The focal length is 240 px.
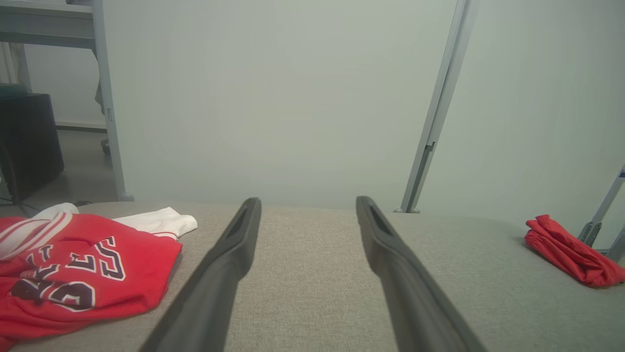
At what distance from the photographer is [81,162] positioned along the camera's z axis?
5.537 ft

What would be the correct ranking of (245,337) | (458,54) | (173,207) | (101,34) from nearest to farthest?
(245,337) → (173,207) → (101,34) → (458,54)

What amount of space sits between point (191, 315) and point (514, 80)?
3.532ft

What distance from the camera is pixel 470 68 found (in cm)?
74.3

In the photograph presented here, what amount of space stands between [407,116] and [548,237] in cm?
48.9

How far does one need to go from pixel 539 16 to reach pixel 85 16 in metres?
1.315

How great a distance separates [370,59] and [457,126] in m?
0.384

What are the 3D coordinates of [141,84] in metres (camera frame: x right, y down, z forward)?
(-0.470, -0.283, 0.649)

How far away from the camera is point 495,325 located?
278mm

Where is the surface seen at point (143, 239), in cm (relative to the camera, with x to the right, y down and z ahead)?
(-21.3, 6.8, 30.0)

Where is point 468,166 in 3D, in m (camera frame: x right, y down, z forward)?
(0.583, -0.073, 0.879)

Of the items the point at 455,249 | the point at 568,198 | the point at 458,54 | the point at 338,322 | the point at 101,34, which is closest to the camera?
the point at 338,322

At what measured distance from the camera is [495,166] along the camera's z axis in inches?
35.00

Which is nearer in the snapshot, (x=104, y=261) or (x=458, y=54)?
(x=104, y=261)

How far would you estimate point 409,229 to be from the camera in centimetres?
48.3

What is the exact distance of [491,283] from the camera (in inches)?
13.61

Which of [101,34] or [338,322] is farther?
[101,34]

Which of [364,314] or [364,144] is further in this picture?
[364,144]

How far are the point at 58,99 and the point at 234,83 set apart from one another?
281.7 centimetres

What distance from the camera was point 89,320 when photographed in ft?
0.712

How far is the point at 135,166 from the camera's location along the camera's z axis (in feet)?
2.410

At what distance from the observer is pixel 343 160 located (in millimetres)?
805

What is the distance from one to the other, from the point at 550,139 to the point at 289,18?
1.029m
